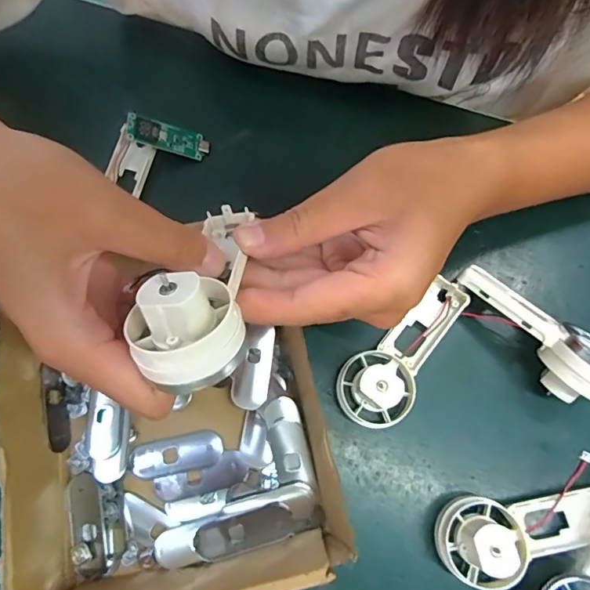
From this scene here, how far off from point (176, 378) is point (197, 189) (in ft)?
0.597

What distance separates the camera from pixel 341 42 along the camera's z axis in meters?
0.267

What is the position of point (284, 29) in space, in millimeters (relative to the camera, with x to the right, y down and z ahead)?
(-7, -145, 258)

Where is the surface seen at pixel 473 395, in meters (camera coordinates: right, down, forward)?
(0.097, 0.055, 0.271)

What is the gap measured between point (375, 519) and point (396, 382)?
0.074 meters

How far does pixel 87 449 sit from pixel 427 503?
182 millimetres

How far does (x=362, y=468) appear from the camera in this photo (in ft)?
0.844

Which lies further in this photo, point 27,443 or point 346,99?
point 346,99

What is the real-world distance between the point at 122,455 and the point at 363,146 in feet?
0.834

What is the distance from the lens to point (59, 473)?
0.785 feet

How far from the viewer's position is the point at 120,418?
249mm

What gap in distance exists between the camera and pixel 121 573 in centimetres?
23.4

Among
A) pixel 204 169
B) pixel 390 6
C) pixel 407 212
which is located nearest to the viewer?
pixel 407 212

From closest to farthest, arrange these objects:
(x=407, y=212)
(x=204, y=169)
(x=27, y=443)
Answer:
(x=407, y=212) < (x=27, y=443) < (x=204, y=169)

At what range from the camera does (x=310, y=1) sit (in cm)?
24.3

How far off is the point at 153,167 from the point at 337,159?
0.421 feet

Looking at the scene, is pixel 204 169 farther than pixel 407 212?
Yes

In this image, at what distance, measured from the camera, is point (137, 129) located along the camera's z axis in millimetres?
281

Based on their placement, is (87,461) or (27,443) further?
(87,461)

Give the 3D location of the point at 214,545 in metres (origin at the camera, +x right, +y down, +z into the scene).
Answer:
(-0.041, 0.124, 0.235)

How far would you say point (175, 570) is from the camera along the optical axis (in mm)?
230

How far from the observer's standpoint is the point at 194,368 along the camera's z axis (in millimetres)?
149

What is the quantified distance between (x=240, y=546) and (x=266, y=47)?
0.889ft
